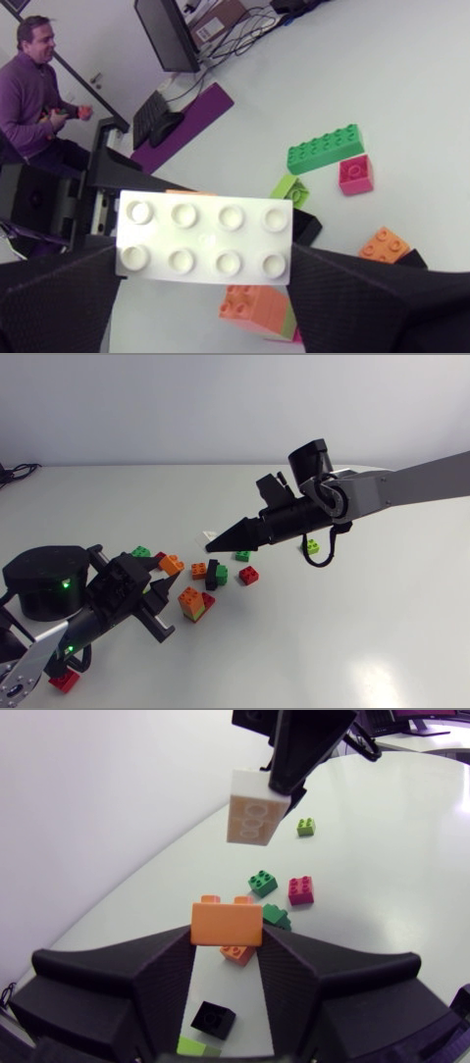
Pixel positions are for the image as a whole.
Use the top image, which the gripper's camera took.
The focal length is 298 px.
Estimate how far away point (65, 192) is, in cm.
20.7
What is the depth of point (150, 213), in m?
0.115
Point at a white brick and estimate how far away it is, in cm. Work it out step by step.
Position in the image: (205, 237)
Endpoints: (117, 233), (292, 244)
Size in the image = √((292 − 117)² + (244 − 233)²) = 175 px
Real size ≈ 7.0 cm
Distance = focal length × real size ÷ size in the image = 298 × 7.0 ÷ 175 = 11.9 cm
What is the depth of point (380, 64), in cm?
37.2
